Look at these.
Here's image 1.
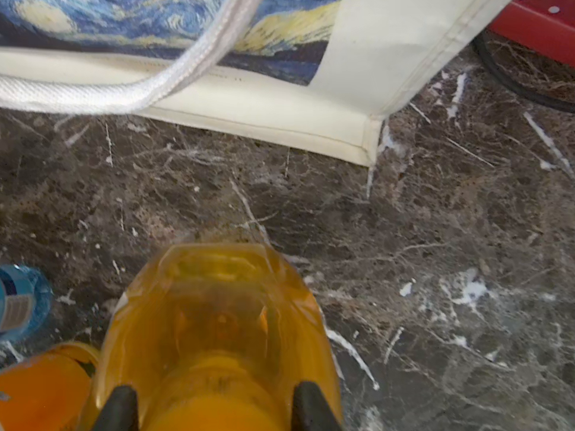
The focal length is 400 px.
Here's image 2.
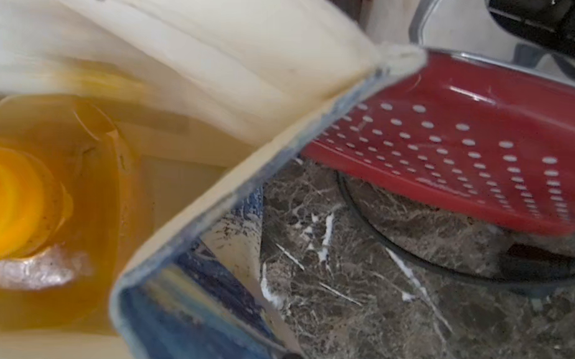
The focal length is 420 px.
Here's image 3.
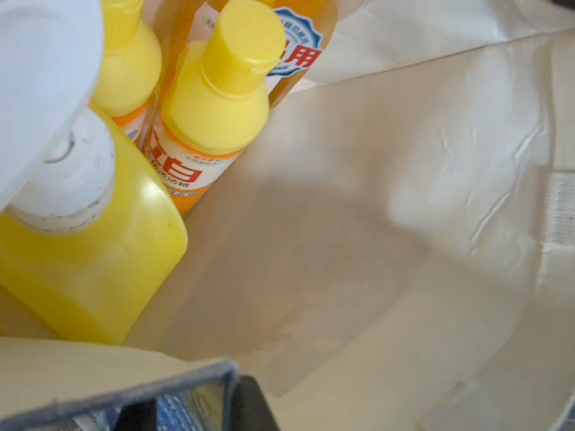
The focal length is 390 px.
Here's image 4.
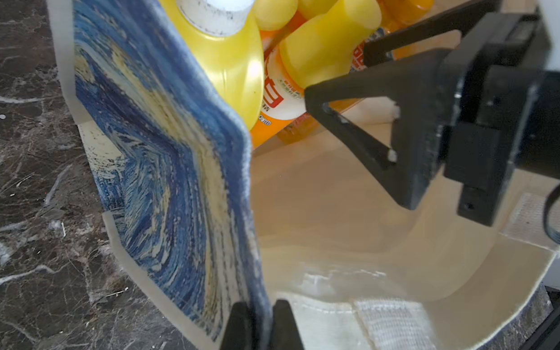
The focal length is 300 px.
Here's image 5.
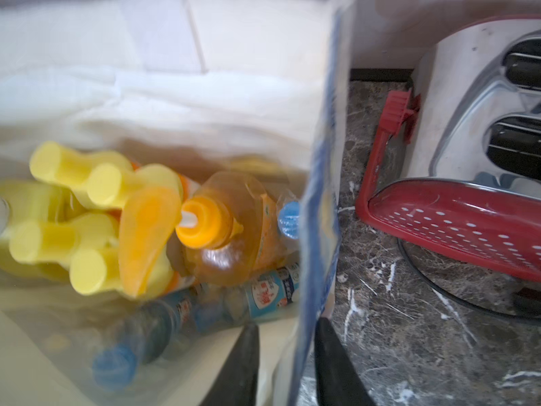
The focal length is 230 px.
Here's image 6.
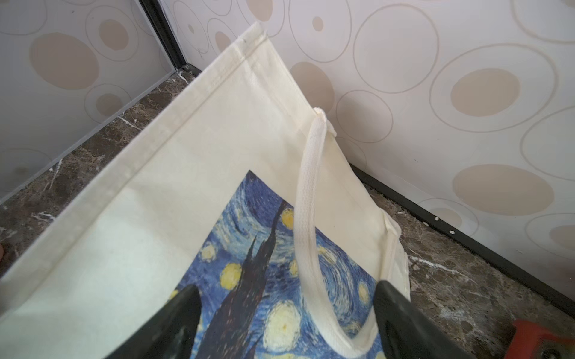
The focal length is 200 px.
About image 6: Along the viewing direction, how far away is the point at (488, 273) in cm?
approximately 34 cm
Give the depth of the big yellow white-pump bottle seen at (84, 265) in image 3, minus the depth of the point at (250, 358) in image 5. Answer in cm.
5 cm
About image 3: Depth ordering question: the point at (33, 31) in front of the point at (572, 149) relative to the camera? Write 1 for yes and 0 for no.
1
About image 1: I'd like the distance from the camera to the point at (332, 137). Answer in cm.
approximately 32 cm
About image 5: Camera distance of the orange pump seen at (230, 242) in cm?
approximately 18 cm
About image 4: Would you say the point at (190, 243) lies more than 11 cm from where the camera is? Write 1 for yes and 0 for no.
1
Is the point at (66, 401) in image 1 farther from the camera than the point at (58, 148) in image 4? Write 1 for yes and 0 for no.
0
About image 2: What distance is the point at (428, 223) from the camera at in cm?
approximately 40 cm
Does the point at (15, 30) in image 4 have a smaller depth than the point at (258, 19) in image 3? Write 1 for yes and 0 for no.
0
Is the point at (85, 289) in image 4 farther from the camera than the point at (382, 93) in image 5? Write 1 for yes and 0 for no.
0
